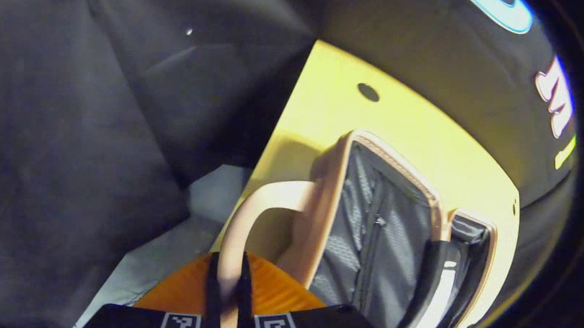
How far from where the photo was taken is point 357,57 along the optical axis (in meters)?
0.523

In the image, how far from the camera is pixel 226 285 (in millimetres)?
103

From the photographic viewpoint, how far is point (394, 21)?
369 millimetres

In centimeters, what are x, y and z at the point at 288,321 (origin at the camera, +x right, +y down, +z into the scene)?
(0.4, 6.6, 6.8)

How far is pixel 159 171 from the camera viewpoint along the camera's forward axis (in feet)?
1.643

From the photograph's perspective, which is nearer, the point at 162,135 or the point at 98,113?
the point at 98,113

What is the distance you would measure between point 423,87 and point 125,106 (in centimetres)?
68.7

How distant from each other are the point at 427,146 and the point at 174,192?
0.658 meters

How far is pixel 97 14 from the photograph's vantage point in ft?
0.633

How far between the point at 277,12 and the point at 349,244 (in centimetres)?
51.4

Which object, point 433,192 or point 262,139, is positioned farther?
point 262,139

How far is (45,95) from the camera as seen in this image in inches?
7.41

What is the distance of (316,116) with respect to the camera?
0.367 m

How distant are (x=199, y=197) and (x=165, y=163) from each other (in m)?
0.354

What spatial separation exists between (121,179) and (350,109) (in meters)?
0.496

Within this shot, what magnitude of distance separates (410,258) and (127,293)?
0.877 m

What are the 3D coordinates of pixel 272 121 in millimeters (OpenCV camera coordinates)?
(-63, -158, 757)

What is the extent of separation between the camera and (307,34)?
19.78 inches

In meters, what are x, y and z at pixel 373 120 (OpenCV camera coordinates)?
(0.157, -0.088, 0.418)

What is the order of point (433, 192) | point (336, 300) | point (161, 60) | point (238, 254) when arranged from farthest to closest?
point (161, 60), point (433, 192), point (336, 300), point (238, 254)

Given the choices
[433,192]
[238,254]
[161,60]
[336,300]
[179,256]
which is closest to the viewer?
[238,254]

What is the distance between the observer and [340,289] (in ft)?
0.670
